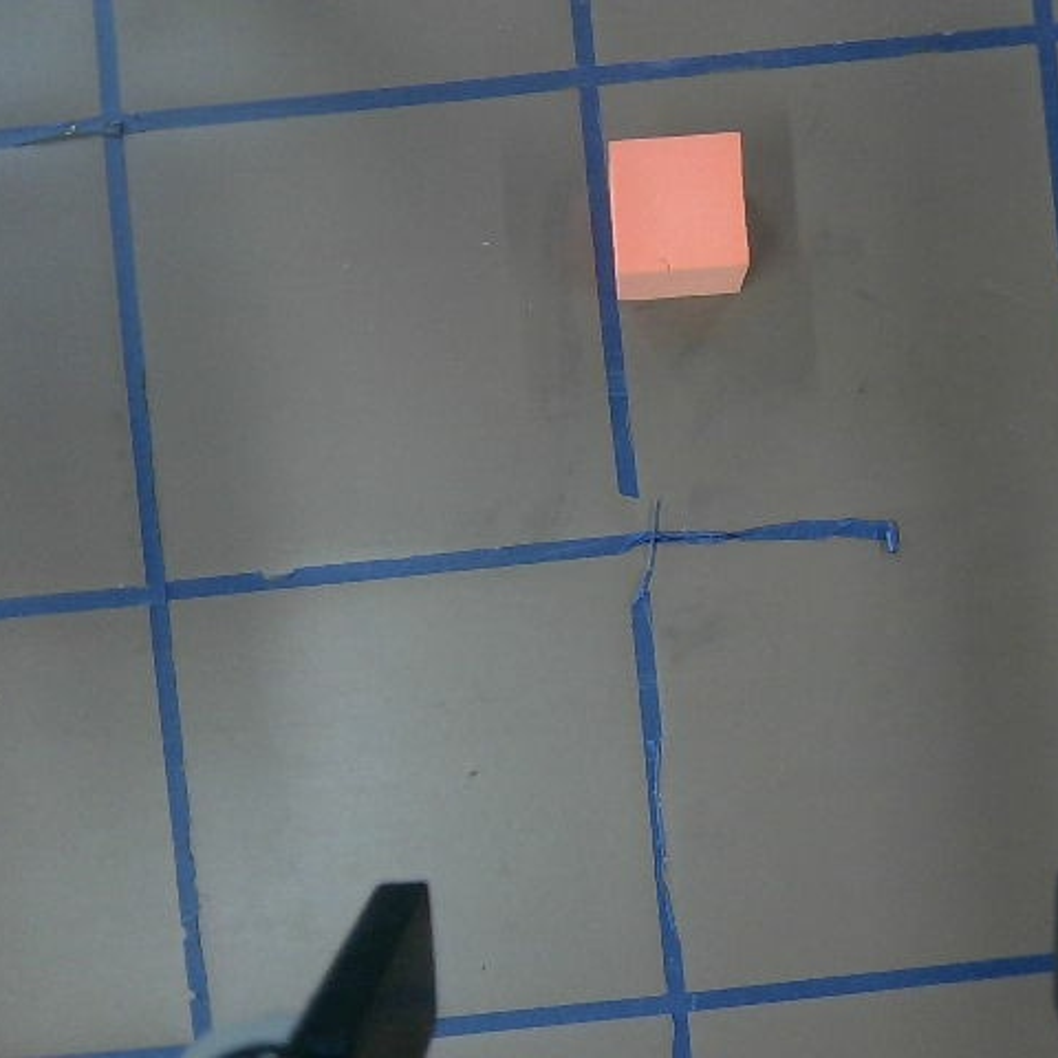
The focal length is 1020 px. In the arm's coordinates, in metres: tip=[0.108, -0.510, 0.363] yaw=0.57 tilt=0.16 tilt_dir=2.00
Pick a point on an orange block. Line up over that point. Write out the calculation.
Orange block: at (679, 186)
Where the gripper would land: (677, 681)
Offset right in the image ≈ 0.004 m
Offset up in the image ≈ 0.230 m
Image right, in the arm's axes = (cos(yaw), sin(yaw)) = (cos(0.57), sin(0.57)) = (0.842, 0.540)
Image up, in the arm's axes = (-sin(yaw), cos(yaw)) = (-0.540, 0.842)
Move = offset right × image right + offset up × image up = 0.004 × (0.842, 0.540) + 0.230 × (-0.540, 0.842) = (-0.121, 0.196) m
Goal = tip + move = (0.108, -0.510) + (-0.121, 0.196) = (-0.013, -0.314) m
Length of the move = √((-0.121)² + 0.196²) = 0.230 m
Already lined up (within 0.02 m)? 0.230 ≥ 0.02, so no
